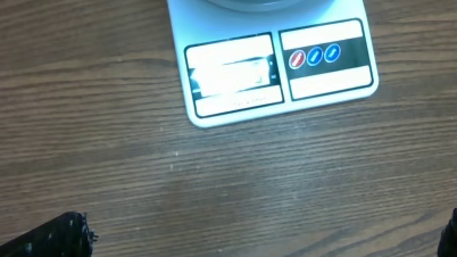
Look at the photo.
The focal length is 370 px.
Prompt: The distance from the gripper fingertips to the white scale at pixel (177,24) is what? I need it in cm.
Response: 21.9 centimeters.

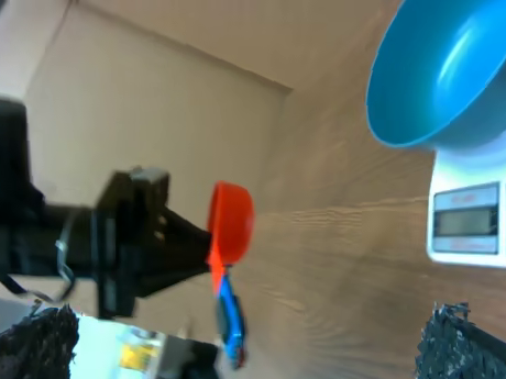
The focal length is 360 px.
Prompt: The distance from the gripper fingertips to the bowl at pixel (453,71) is what? I need it in cm.
Response: 32.9 centimeters.

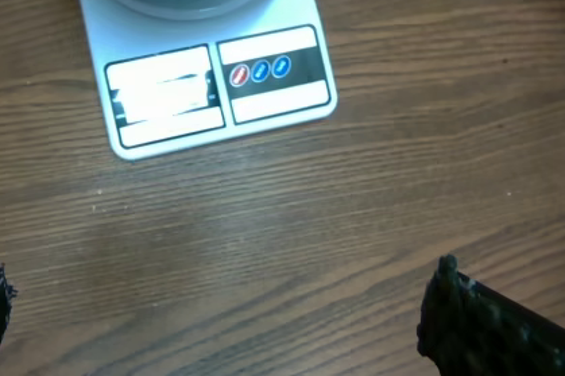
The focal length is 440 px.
Prompt: The distance from the gripper fingertips to the scale at pixel (194,112) is what? I need it in cm.
Response: 19.2 centimeters.

